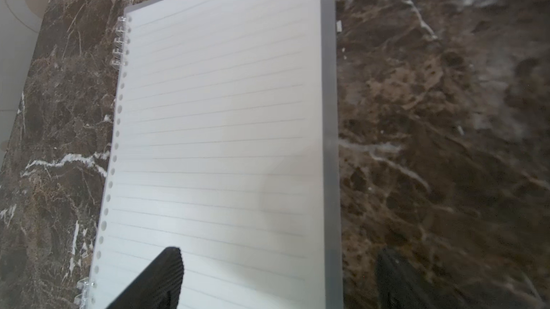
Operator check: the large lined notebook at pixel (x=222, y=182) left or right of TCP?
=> left
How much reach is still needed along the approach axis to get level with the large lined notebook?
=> 5.4 cm
